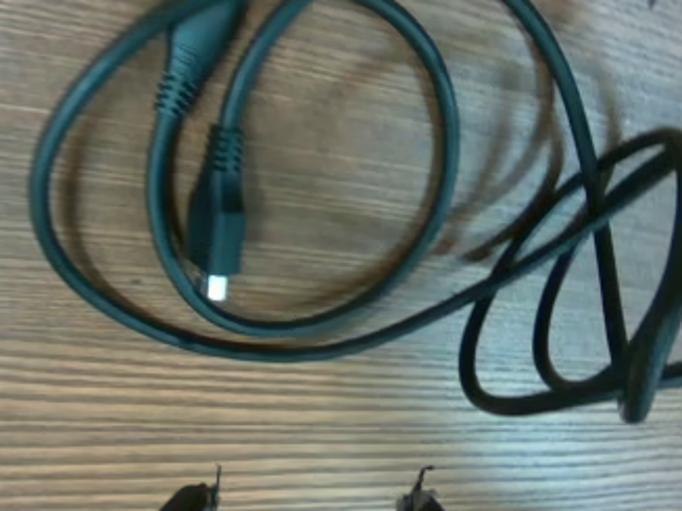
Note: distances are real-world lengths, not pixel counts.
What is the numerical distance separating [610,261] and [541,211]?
0.134 feet

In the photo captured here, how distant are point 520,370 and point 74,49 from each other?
0.700ft

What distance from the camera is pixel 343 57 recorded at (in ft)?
0.66

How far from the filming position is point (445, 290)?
0.845 feet

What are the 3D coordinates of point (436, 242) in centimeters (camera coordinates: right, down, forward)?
(3.4, -0.4, 24.5)

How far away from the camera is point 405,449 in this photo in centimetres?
29.3

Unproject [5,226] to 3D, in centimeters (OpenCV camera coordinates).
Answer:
(-9.8, -0.8, 19.3)

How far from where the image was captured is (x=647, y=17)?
0.23m

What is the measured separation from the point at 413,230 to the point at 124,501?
0.502 ft

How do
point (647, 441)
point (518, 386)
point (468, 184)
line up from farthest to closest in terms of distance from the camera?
point (647, 441) > point (518, 386) > point (468, 184)

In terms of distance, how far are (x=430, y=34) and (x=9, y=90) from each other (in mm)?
121

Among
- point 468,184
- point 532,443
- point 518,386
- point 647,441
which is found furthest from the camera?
point 647,441

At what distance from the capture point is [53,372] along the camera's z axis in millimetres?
220

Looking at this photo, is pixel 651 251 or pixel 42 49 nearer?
pixel 42 49

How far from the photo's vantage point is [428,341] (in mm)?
267

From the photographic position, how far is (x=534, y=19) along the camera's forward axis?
0.21m

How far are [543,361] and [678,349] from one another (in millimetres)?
81

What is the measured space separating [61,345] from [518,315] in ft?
0.57

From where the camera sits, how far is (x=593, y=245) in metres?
0.27

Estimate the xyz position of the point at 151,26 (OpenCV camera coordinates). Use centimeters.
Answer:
(-4.9, -5.9, 17.5)

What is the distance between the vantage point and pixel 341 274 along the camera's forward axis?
0.24 m

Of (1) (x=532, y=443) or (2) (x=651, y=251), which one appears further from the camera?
(1) (x=532, y=443)
